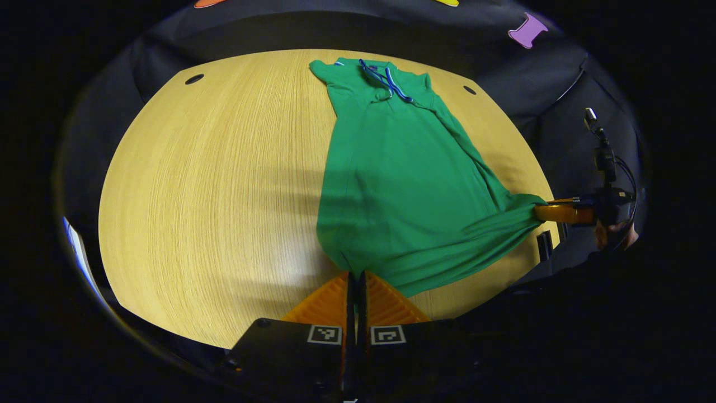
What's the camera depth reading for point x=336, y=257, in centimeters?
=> The camera is 14.4 cm from point x=336, y=257.
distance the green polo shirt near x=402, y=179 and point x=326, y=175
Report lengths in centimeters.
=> They're about 7.8 cm apart.
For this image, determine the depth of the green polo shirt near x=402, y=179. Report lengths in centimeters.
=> About 18.1 cm.
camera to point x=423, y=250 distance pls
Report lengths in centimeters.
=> Roughly 15.7 cm.
